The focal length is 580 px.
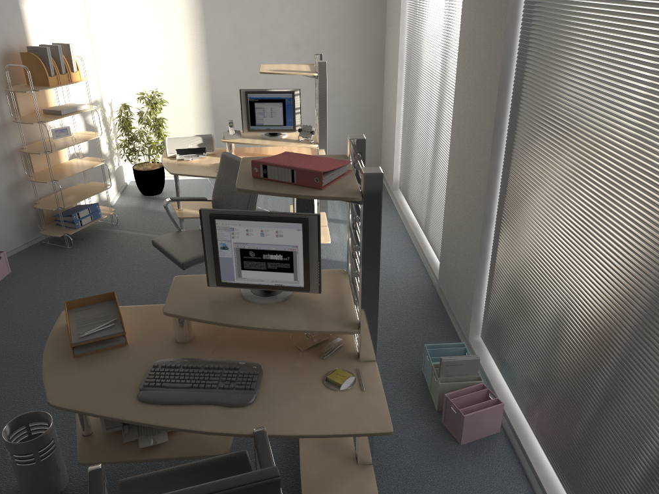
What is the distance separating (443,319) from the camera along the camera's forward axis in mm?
4058

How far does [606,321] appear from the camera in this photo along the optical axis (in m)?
2.22

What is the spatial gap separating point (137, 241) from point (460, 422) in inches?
137

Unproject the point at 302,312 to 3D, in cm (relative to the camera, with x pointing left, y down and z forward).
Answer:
(12, 28, 250)

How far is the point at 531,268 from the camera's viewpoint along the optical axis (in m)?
2.89

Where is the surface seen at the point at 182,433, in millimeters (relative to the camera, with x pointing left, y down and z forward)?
(685, 869, 2694)

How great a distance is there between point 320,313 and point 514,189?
52.1 inches

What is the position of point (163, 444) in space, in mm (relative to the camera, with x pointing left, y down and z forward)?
(755, 899, 2633)

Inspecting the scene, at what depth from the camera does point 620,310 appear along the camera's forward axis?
2115mm

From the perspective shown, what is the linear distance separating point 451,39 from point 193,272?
2675 mm

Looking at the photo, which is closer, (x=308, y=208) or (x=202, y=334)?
(x=202, y=334)

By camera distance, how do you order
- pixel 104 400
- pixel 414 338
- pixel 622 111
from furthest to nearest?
pixel 414 338 > pixel 104 400 > pixel 622 111

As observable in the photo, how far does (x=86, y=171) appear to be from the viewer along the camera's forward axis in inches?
224

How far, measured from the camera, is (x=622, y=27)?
204cm

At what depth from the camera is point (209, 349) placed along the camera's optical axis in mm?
2522

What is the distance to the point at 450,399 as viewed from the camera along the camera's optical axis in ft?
10.1

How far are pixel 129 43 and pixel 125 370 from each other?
4801mm

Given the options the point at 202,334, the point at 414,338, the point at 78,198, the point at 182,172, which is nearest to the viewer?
the point at 202,334

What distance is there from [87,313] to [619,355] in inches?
88.6

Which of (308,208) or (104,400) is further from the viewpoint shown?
(308,208)

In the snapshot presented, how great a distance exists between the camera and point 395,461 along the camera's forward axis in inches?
114

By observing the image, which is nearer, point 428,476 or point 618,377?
point 618,377

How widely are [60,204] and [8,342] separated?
1598 mm
